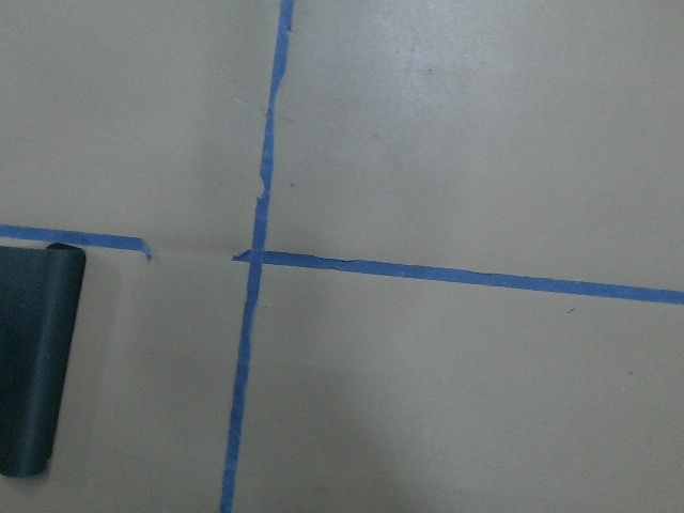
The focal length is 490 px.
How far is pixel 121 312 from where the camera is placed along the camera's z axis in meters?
0.376

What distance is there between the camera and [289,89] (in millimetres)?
377

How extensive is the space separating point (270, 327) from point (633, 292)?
0.901ft

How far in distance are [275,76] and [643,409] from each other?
37.6 cm

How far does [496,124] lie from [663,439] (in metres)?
0.269

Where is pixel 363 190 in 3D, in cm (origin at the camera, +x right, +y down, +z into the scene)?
(1.6, -4.9, 37.5)

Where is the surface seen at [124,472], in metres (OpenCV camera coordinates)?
(-0.166, 0.165, 0.373)

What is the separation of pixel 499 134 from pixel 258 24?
202mm

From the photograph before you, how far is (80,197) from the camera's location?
1.239 feet

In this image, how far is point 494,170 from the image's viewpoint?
1.227 ft

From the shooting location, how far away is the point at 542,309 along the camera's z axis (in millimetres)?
372

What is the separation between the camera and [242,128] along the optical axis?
377mm

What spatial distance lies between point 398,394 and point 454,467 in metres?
0.069

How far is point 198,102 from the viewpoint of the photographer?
377mm

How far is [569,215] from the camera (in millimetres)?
373

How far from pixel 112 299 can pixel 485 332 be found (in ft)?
0.931

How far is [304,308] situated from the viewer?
1.228 feet

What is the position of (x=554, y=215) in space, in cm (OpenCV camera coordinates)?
(15.9, -3.0, 37.3)
